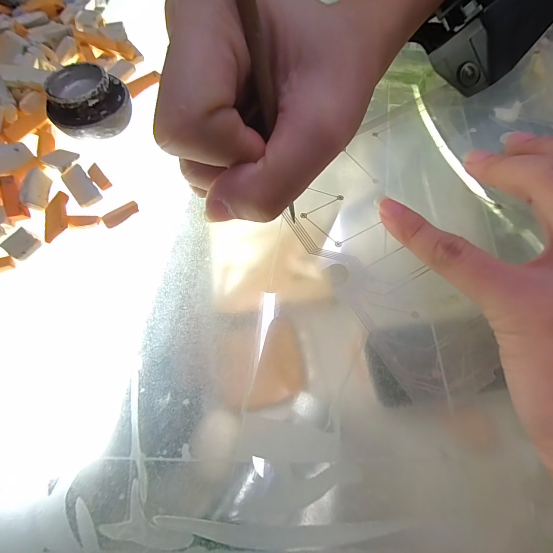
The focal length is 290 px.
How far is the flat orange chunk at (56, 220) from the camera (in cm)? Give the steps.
Edge pixels: (57, 193), (55, 237)
Actual size ≈ 1.9 cm
Size in the image = √((57 - 55)² + (237 - 193)²) = 44 px
Depth = focal length × actual size / size in the image = 290 × 1.9 / 44 = 12.5 cm
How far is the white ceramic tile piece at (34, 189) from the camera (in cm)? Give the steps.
Edge pixels: (40, 167), (31, 208)
Actual size ≈ 1.8 cm
Size in the image = √((40 - 31)² + (208 - 167)²) = 42 px
Depth = focal length × actual size / size in the image = 290 × 1.8 / 42 = 12.4 cm
